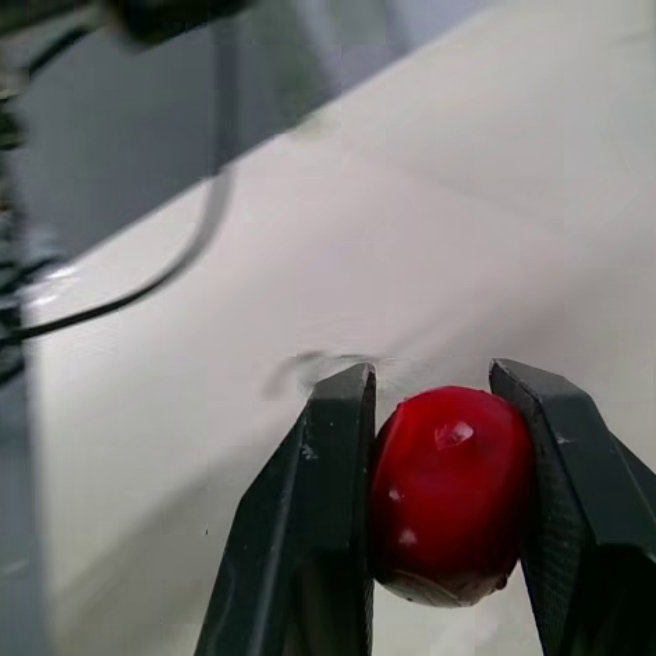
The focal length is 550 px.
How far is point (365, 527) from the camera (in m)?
0.063
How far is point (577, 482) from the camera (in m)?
0.061
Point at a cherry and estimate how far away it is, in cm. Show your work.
Location: (444, 490)
Edge pixels: (435, 604), (466, 388)
Size in the image = sqrt((466 - 435)^2 + (604 - 388)^2) = 218 px
Real size: about 2.9 cm
Distance = focal length * real size / size in the image = 550 * 2.9 / 218 = 7.3 cm
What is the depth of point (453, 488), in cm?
6.8
